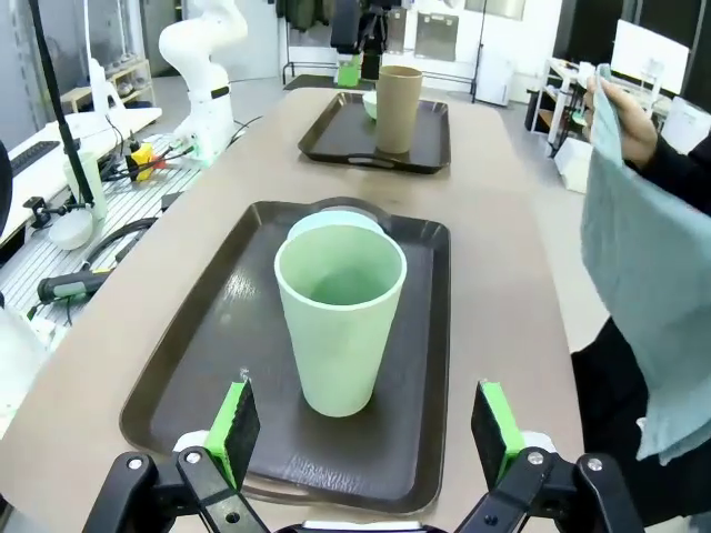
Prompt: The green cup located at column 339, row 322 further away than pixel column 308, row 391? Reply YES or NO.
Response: NO

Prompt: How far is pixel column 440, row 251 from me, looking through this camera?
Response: 51.9 cm

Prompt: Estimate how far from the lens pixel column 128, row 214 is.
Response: 84.2 cm

